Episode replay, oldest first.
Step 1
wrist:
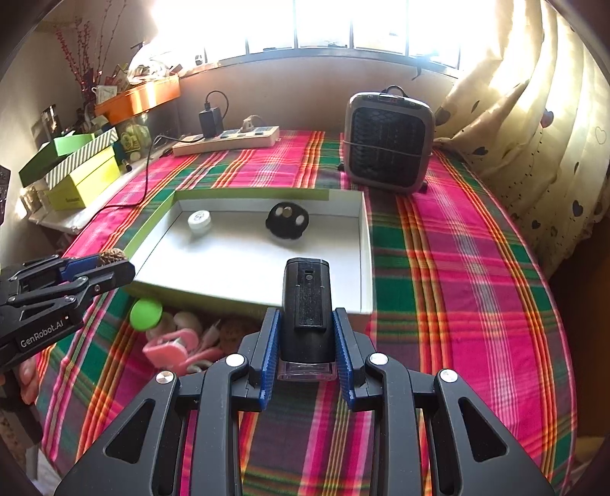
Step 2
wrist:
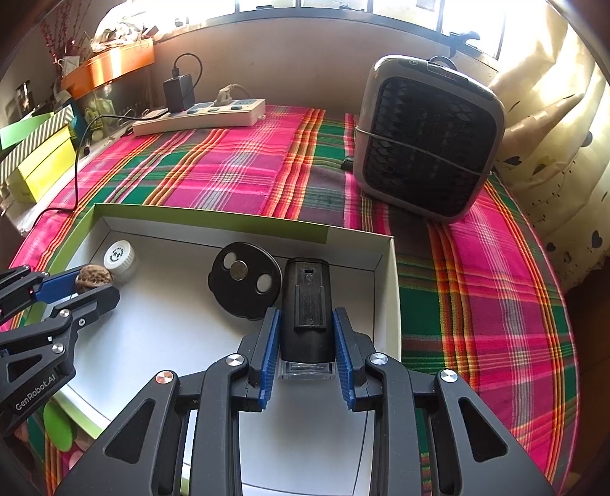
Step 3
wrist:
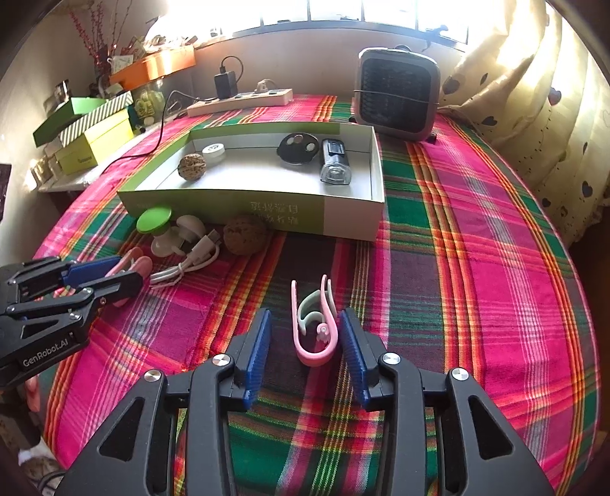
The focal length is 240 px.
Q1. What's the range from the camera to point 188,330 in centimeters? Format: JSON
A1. {"value_cm": 12.6}

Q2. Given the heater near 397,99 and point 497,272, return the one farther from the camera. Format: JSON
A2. {"value": "heater near 397,99"}

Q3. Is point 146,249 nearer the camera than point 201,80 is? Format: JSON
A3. {"value": true}

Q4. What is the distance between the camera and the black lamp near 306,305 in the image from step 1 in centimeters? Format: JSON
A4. {"value_cm": 11.1}

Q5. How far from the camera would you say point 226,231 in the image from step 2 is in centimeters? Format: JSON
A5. {"value_cm": 14.4}

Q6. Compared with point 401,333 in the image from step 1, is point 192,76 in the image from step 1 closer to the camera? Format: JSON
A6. {"value": false}

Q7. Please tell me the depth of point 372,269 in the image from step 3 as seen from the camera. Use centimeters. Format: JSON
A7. {"value_cm": 14.9}

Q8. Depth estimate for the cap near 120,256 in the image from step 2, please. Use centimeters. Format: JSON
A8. {"value_cm": 12.9}

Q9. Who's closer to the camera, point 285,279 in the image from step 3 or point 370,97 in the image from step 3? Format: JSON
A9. {"value": "point 285,279 in the image from step 3"}

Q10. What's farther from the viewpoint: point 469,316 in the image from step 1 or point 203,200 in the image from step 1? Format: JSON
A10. {"value": "point 203,200 in the image from step 1"}

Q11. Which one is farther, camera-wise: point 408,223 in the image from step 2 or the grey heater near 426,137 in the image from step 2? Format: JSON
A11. {"value": "point 408,223 in the image from step 2"}

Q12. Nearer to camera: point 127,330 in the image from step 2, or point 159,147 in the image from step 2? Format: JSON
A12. {"value": "point 127,330 in the image from step 2"}

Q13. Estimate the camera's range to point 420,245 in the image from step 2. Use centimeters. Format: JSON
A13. {"value_cm": 17.5}

